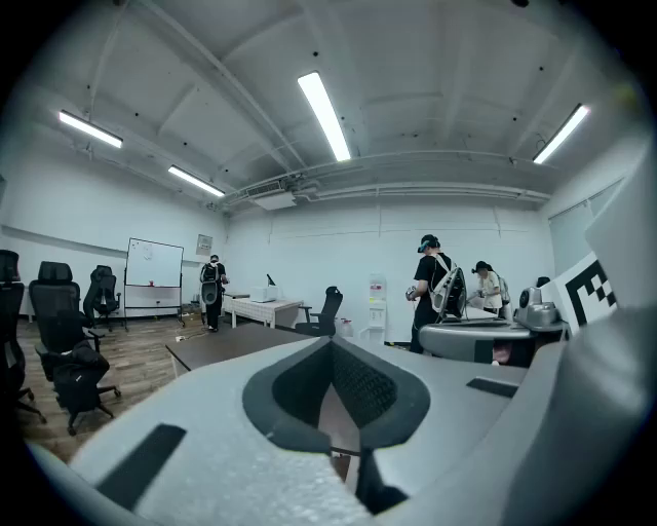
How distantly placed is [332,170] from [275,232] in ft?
6.44

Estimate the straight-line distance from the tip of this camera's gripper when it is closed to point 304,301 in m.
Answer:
3.17

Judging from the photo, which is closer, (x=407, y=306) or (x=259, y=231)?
(x=407, y=306)

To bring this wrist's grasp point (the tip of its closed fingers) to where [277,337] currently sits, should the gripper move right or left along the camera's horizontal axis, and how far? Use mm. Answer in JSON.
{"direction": "left", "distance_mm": 395}

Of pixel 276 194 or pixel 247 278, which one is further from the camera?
pixel 247 278

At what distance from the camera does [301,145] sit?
96.54 inches

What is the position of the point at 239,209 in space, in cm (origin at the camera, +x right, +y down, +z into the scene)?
(-260.7, -150.2, 409.3)

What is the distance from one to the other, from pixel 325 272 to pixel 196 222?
3.73m

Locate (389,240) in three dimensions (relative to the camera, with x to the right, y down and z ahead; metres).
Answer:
(1.139, -0.359, 2.778)

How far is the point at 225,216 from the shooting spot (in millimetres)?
4231

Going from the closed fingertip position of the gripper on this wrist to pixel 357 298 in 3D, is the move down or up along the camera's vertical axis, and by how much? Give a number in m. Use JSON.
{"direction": "down", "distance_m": 0.652}

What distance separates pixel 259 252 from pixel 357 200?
2669 mm

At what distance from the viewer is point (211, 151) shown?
86.46 inches

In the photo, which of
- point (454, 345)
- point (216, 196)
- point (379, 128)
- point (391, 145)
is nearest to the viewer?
point (454, 345)

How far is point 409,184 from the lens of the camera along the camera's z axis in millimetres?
2246

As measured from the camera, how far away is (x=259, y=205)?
3919 mm

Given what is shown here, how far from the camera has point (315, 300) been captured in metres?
3.05

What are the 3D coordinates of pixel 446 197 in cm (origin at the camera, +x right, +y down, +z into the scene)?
(233.3, -124.0, 253.8)

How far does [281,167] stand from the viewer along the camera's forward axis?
9.634ft

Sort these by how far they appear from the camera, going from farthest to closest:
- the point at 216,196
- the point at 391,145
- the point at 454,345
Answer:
1. the point at 216,196
2. the point at 391,145
3. the point at 454,345

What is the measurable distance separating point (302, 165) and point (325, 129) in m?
1.71

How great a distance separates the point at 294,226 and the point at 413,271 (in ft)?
8.81

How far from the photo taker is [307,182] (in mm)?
2868

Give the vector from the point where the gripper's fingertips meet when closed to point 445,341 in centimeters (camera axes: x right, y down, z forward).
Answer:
(9.9, 2.1, 0.3)

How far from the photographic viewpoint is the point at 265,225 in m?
3.83

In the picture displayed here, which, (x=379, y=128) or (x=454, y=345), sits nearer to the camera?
(x=454, y=345)

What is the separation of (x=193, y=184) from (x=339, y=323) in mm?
4435
